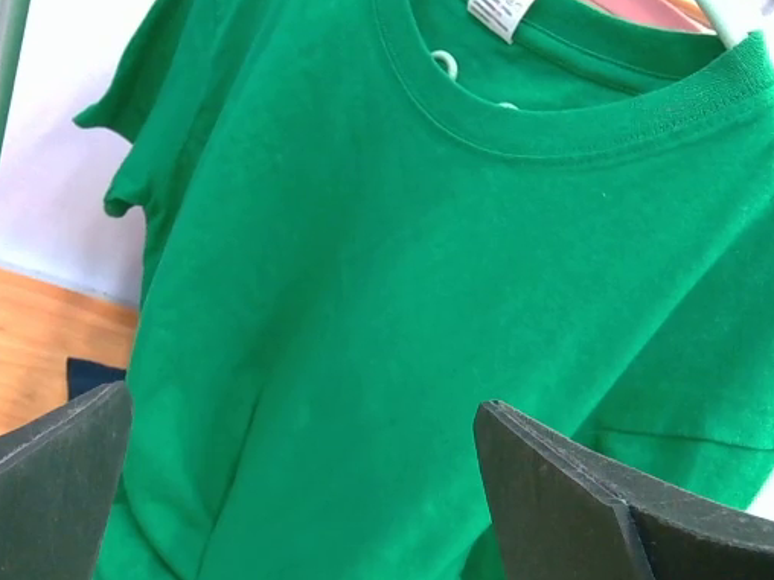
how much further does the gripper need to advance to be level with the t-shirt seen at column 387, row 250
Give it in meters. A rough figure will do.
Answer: 0.15 meters
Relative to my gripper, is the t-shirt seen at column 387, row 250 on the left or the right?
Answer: Right
